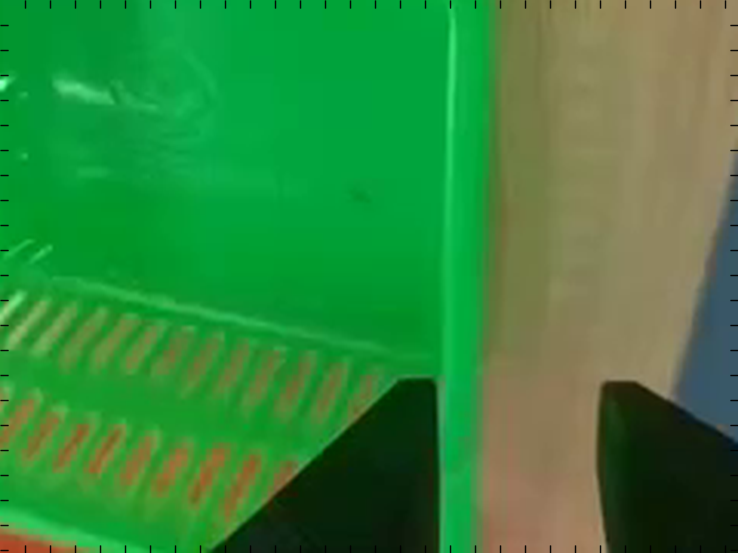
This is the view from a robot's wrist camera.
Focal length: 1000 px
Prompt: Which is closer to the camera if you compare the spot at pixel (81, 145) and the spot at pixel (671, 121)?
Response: spot at pixel (671, 121)

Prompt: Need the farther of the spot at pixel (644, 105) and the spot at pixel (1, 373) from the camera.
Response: spot at pixel (1, 373)

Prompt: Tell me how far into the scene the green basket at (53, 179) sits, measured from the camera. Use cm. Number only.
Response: 25.3

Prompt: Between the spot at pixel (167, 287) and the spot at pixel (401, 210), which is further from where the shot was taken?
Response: spot at pixel (167, 287)

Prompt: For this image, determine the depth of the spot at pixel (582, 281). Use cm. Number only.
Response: 21.2

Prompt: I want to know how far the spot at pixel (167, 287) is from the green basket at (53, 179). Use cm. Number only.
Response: 3.9

